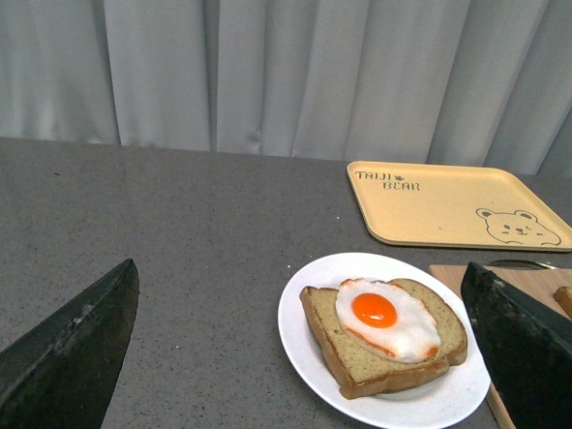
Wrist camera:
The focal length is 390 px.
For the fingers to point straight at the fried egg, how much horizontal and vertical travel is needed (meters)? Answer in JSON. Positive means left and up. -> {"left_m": -0.102, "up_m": -0.195}
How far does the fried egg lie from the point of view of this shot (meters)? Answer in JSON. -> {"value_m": 0.341}
